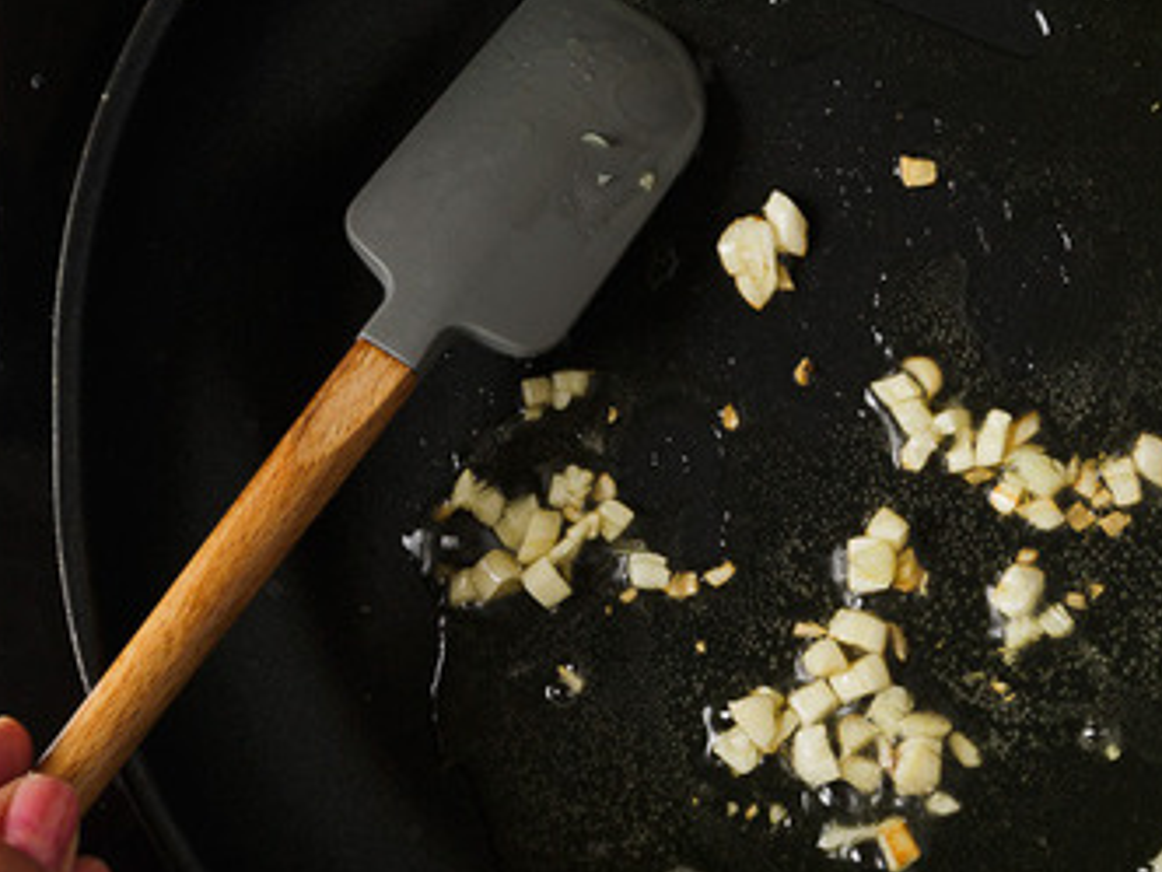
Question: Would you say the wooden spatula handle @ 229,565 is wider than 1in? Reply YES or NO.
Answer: NO

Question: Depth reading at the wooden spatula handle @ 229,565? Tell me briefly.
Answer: The camera is 16.5in from the wooden spatula handle @ 229,565.

